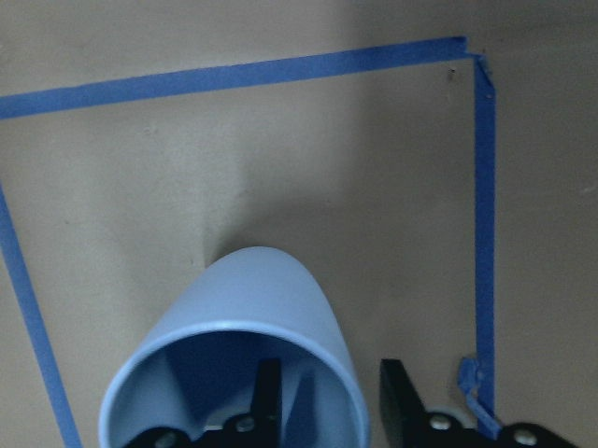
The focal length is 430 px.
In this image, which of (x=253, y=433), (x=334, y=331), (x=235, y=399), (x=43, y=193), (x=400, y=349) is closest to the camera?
(x=253, y=433)

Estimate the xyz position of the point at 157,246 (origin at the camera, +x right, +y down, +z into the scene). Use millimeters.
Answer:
(-74, 12, 219)

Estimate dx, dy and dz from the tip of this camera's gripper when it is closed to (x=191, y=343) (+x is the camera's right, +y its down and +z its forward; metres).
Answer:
(-0.060, -0.007, 0.025)

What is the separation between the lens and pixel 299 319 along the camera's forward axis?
5.17 inches

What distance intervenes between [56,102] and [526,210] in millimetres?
231

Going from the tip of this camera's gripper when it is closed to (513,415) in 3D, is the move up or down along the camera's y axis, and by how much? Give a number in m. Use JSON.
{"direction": "down", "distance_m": 0.054}

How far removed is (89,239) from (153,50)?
97 millimetres

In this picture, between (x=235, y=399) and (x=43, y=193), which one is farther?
(x=43, y=193)

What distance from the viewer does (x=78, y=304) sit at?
8.93 inches

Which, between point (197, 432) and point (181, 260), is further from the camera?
point (181, 260)

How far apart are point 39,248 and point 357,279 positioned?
6.39 inches

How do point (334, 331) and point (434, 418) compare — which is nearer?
point (434, 418)

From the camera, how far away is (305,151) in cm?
20.6

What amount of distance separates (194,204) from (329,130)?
0.246ft

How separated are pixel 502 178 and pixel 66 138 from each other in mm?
209

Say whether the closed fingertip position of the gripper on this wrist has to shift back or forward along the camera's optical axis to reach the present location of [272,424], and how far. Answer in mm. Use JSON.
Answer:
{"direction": "back", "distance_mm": 46}

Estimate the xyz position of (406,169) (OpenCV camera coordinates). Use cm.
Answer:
(5.0, -2.6, 20.9)

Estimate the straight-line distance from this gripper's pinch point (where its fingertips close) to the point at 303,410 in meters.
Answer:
0.03

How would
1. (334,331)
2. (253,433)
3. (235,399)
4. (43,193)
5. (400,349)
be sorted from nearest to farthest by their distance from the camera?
(253,433) < (334,331) < (235,399) < (43,193) < (400,349)

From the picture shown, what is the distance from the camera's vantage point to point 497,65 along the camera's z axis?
0.645 feet

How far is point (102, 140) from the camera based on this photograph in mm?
204

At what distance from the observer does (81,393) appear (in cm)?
24.2

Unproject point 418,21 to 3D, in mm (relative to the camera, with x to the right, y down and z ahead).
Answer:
(51, -90, 191)

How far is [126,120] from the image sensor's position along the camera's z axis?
7.92 inches

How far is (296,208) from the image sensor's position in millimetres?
214

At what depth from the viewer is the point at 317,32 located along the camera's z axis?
19.2cm

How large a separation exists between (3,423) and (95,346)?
78 mm
